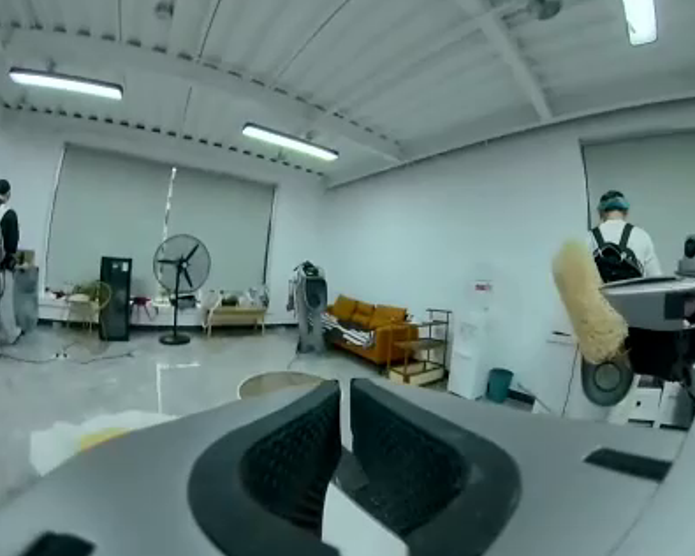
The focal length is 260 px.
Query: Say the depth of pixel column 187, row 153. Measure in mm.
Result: Approximately 3211 mm.
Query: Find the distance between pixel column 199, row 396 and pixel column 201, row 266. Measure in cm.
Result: Approximately 182.9 cm.
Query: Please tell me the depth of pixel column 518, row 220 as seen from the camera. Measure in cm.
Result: Approximately 234.5 cm.
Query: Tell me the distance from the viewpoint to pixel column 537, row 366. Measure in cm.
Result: Approximately 214.4 cm.
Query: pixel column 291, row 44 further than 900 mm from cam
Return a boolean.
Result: True
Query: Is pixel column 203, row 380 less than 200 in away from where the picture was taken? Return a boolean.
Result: True
